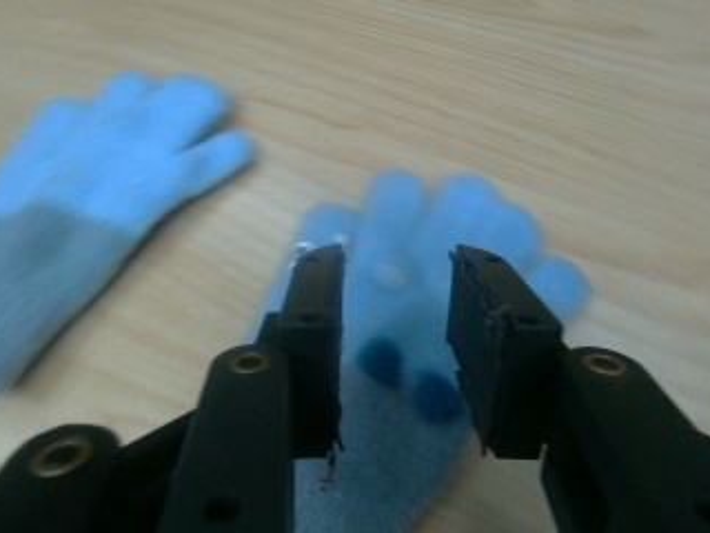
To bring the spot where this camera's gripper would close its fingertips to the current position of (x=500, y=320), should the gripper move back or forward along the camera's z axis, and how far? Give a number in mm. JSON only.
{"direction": "back", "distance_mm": 37}

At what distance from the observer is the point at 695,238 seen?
0.159m

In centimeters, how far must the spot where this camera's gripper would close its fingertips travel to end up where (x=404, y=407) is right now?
3.2

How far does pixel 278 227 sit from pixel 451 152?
0.069 m

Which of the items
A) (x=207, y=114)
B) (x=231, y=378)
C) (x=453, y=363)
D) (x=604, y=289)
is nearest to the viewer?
(x=231, y=378)

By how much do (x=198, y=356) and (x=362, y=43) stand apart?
0.143 meters

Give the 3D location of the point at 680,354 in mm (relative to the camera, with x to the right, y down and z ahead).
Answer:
(97, 26, 144)

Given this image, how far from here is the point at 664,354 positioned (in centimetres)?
14.4

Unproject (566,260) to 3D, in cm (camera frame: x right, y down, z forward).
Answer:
(6.9, -0.2, 15.7)

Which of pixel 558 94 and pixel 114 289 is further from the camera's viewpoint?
pixel 558 94

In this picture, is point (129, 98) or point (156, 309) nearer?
point (156, 309)

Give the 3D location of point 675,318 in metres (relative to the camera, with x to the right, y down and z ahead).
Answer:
(0.098, 0.016, 0.148)

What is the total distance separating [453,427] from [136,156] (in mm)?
139

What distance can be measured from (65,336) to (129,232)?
0.129 feet

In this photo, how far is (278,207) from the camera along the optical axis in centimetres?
17.1

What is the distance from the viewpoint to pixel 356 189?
17.2cm

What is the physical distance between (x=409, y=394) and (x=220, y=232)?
3.42 inches

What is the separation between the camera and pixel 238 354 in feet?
0.239

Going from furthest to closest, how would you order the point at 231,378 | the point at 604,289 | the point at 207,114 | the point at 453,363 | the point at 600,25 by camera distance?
the point at 600,25 > the point at 207,114 > the point at 604,289 > the point at 453,363 > the point at 231,378

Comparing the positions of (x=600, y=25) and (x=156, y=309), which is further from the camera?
(x=600, y=25)

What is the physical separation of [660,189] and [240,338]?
0.151m

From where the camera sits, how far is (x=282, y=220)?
6.63 inches

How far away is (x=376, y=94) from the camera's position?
0.191 meters

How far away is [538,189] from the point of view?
0.170 metres

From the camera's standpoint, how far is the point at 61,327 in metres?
0.155

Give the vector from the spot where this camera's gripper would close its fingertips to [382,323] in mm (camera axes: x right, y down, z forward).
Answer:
(0, 10, 27)

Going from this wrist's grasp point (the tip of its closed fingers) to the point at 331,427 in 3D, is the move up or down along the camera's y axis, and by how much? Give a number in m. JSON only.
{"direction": "down", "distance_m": 0.020}
